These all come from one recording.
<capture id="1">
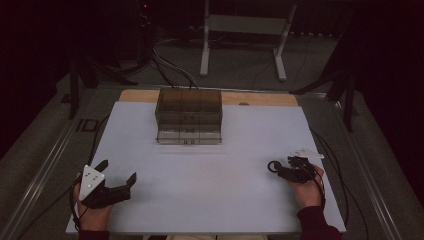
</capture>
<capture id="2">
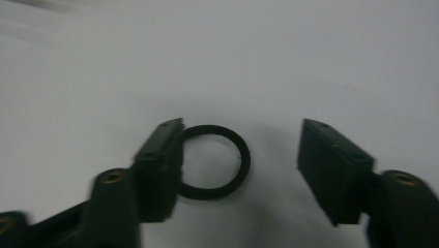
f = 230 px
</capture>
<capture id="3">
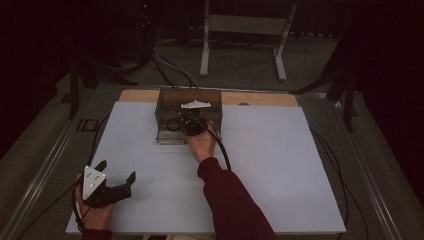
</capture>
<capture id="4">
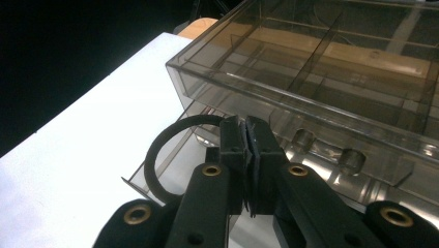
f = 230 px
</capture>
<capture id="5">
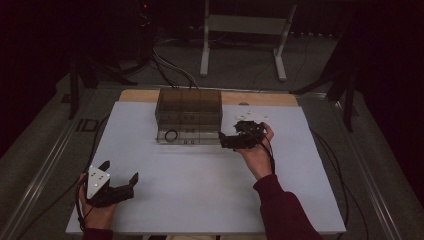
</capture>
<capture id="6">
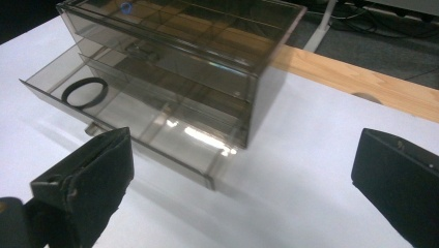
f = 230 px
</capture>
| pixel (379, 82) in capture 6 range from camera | 35.0 cm |
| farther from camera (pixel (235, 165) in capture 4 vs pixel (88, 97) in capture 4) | pixel (88, 97) in capture 4 |
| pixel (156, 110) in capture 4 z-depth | 28.4 cm |
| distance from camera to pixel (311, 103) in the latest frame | 29.4 cm |
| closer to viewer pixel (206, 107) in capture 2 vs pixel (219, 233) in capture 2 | pixel (219, 233) in capture 2 |
